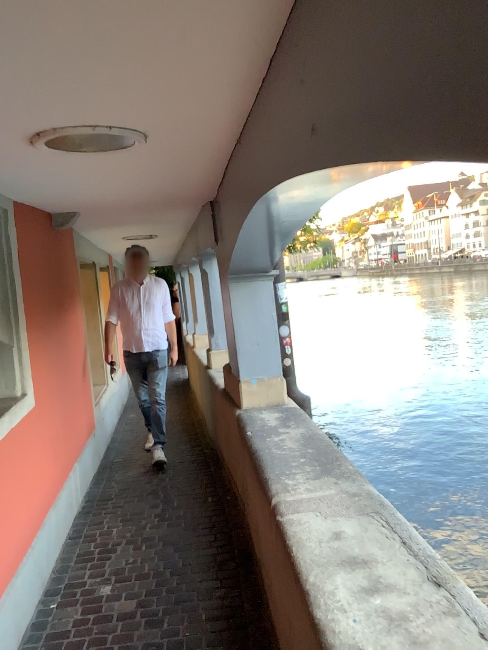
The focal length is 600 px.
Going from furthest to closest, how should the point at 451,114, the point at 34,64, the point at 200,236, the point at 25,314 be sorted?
the point at 200,236 > the point at 25,314 > the point at 34,64 > the point at 451,114

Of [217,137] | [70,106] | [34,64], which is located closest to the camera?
[34,64]

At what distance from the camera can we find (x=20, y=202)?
3.27 metres

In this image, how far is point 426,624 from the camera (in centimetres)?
141

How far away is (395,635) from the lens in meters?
1.38

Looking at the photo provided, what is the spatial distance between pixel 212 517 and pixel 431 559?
2.35 meters

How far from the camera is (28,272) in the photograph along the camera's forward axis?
3.48 metres

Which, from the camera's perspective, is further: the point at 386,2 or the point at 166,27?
the point at 166,27

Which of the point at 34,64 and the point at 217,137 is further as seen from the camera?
the point at 217,137

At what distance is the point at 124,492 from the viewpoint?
14.6 ft

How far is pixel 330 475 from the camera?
249 cm

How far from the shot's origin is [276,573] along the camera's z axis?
2020 millimetres

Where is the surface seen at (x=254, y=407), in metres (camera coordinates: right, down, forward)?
(0.06, 0.52, 3.80)

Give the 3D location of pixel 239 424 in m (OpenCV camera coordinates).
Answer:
(-0.02, 0.57, 3.46)

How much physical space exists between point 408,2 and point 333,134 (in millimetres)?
359

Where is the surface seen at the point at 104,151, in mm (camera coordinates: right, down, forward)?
(-513, -640, 2201)

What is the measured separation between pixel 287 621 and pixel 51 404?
87.1 inches

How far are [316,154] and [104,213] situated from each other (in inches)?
128

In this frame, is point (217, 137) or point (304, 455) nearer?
point (217, 137)

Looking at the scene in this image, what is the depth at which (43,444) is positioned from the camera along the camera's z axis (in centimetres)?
340

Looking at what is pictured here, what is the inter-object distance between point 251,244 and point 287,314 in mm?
1274

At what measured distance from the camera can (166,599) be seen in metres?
2.90

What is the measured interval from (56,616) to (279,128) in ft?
8.15
